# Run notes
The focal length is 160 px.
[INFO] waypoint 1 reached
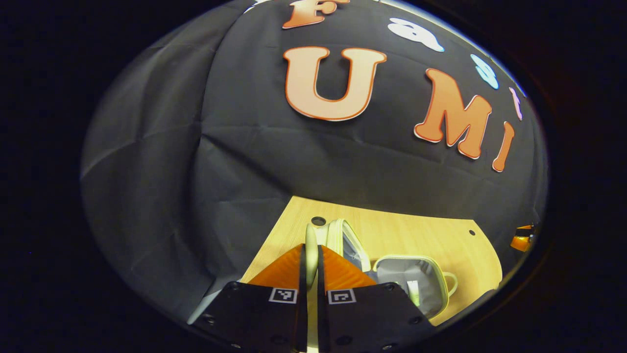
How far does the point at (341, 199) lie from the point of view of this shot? Looks like 66.7 cm.
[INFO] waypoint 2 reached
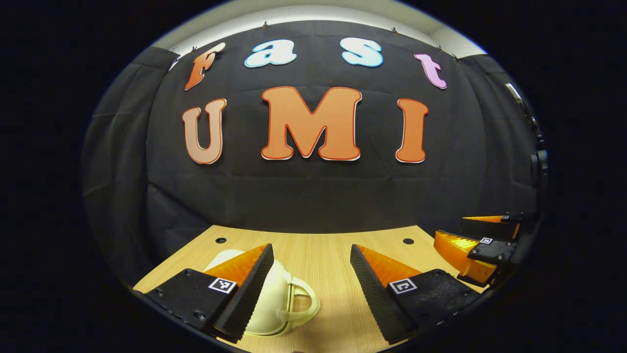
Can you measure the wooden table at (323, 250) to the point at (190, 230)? Around 83.2 cm, point to point.
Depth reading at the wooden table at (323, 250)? Approximately 64.5 cm.
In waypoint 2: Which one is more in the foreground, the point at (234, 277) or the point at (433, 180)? Should be the point at (234, 277).
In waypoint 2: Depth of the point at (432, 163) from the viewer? That's 54.8 cm.
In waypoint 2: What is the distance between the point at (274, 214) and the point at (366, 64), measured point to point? They're about 83.7 cm apart.
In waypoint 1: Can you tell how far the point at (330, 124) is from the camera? That's 49.9 cm.
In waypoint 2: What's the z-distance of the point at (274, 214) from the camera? Estimated at 67.0 cm.
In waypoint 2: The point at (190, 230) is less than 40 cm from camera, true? Nope
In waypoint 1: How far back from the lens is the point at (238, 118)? Roughly 54.1 cm.
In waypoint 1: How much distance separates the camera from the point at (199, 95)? Roughly 47.5 cm.
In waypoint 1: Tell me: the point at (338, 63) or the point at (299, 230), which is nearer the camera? Closer: the point at (338, 63)
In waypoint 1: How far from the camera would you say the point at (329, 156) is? 57.0 cm from the camera.
